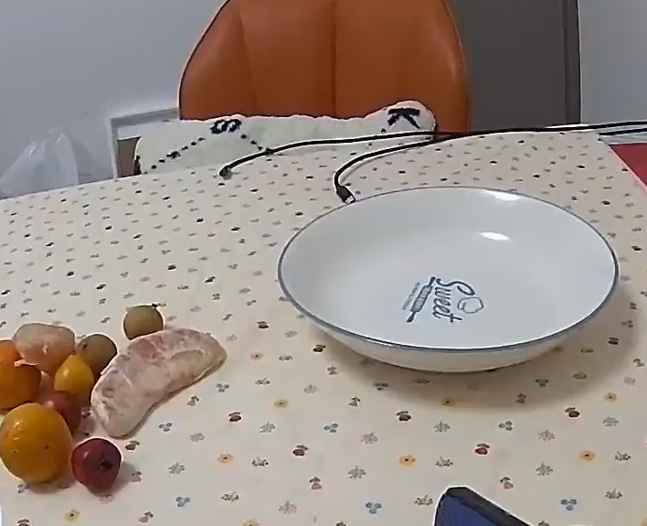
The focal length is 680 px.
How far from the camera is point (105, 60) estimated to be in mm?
1808

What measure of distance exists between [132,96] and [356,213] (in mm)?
1549

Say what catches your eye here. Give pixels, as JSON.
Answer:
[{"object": "plate", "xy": [375, 339]}]

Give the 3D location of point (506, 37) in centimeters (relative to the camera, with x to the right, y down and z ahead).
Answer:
(52.5, -62.8, 180.1)

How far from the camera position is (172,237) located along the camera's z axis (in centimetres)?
56.4

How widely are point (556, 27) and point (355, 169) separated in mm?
1419

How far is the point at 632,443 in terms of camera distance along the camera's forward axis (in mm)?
302

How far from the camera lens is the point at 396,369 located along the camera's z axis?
1.224 feet

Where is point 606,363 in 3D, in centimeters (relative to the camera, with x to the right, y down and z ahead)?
(16.0, 5.2, 35.8)

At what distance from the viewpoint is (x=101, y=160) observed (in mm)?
1855

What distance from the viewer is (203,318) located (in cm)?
44.1

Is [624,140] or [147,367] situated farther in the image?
[624,140]

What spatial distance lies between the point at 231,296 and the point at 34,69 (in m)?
1.651

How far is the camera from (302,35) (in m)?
1.059

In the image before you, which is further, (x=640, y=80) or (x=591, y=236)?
(x=640, y=80)

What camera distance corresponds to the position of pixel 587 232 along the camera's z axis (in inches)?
16.39

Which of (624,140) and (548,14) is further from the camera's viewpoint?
(548,14)

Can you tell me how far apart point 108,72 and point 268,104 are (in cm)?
94.2
